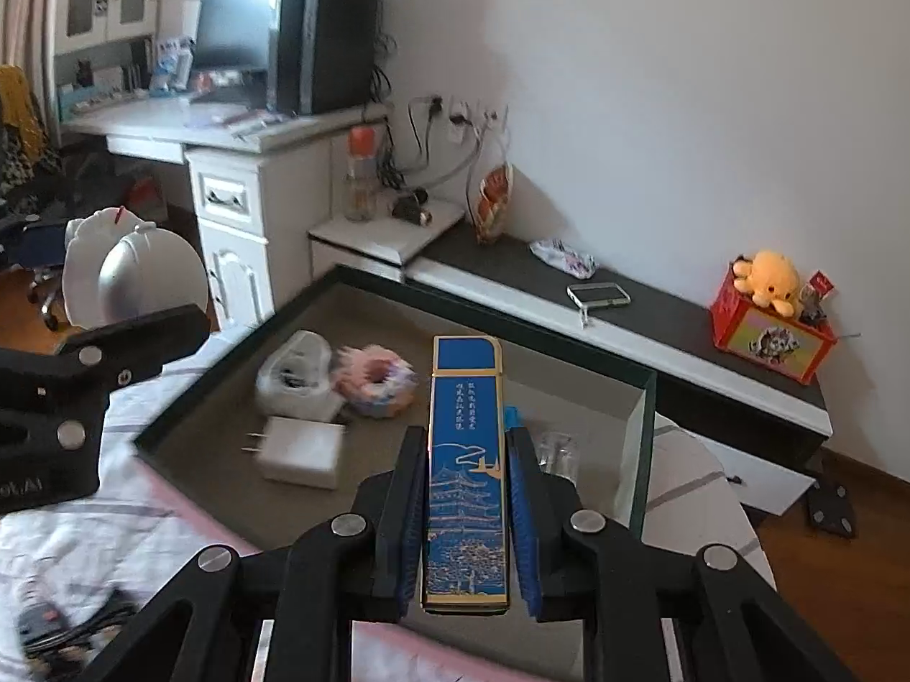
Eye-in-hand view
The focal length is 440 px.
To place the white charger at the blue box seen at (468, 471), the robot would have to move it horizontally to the right in the image.
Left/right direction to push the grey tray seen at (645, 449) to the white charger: left.
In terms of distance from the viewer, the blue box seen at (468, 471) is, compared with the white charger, closer.
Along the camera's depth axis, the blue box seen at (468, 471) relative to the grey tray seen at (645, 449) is closer.
